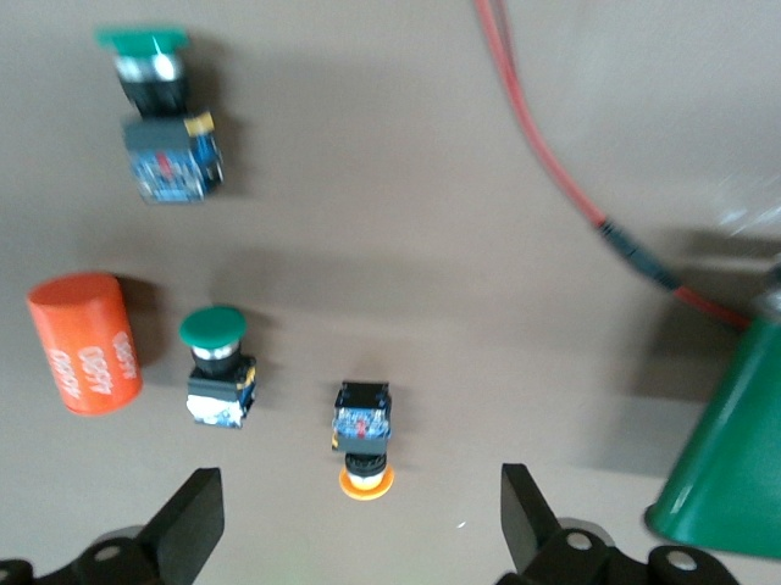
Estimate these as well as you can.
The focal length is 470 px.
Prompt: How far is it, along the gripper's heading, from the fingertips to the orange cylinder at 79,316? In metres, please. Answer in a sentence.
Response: The gripper's remaining advance to be level with the orange cylinder at 79,316 is 0.11 metres.

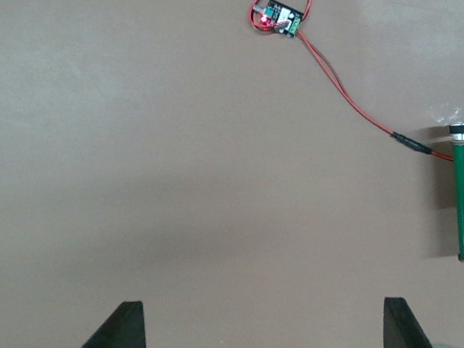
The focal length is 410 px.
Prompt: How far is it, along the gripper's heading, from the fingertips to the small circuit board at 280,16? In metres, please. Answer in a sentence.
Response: The gripper's remaining advance to be level with the small circuit board at 280,16 is 0.39 metres.

